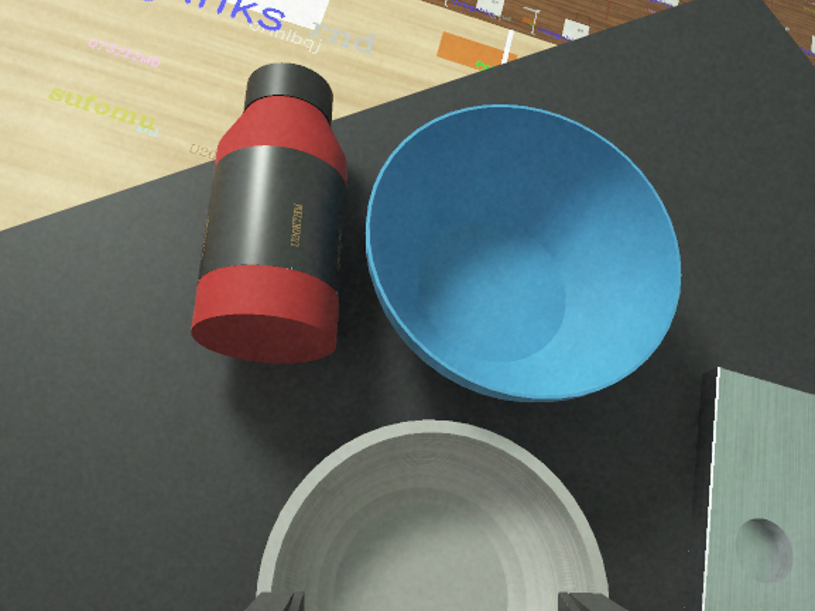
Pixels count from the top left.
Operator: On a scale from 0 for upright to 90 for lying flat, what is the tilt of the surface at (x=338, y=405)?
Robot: about 90 degrees
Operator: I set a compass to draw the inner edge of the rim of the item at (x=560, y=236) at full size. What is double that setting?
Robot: about 100 millimetres
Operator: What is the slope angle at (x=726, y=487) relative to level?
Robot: about 0 degrees
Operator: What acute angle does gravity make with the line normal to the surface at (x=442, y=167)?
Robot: about 59 degrees
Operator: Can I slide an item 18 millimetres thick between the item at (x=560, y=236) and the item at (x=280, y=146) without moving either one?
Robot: no
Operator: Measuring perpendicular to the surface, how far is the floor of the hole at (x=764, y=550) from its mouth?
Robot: about 6 millimetres
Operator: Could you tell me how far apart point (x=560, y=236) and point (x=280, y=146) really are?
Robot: about 109 millimetres
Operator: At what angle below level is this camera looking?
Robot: about 65 degrees
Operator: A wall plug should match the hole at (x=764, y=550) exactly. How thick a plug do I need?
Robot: about 21 millimetres
